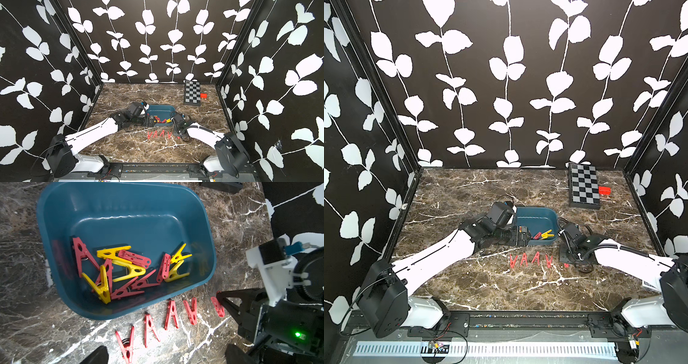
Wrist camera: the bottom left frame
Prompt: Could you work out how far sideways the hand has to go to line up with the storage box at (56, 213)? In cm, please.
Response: Just about 13.4 cm to the left.

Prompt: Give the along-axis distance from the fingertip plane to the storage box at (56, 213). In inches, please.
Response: The storage box at (56, 213): 4.2 in.

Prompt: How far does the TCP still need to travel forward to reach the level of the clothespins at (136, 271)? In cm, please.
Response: Estimated 14.6 cm.

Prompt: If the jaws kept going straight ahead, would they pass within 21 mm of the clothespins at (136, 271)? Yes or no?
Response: No.

